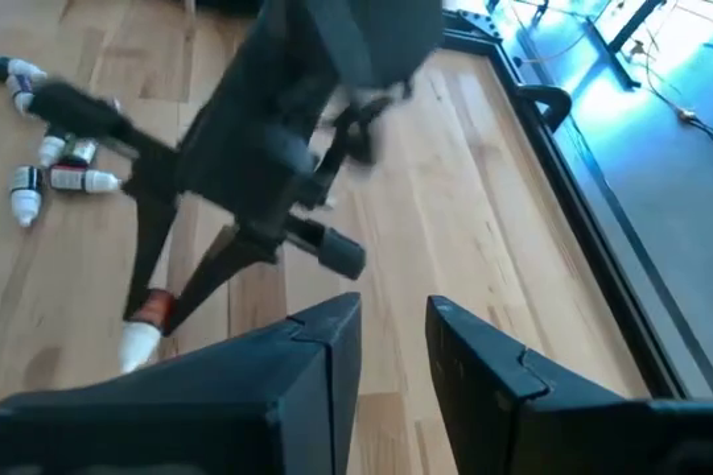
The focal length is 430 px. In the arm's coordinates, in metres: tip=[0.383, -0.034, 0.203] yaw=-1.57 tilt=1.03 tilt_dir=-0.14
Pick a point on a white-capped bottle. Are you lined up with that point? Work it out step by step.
White-capped bottle: at (20, 86)
Going straight down, the gripper lands at: (299, 462)
Error right in the image ≈ -0.262 m
Error up in the image ≈ 0.262 m
Image right, in the arm's axes = (cos(yaw), sin(yaw)) = (cos(-1.57), sin(-1.57)) = (0.001, -1.000)
Image up, in the arm's axes = (-sin(yaw), cos(yaw)) = (1.000, 0.001)
Move = error right · image right + error up · image up = -0.262 · (0.001, -1.000) + 0.262 · (1.000, 0.001) = (0.262, 0.262) m
New position = tip + move = (0.383, -0.034) + (0.262, 0.262) = (0.645, 0.228) m
Distance to move = √(0.262² + 0.262²) = 0.371 m
Lined up (within 0.02 m)? 0.371 ≥ 0.02, so no
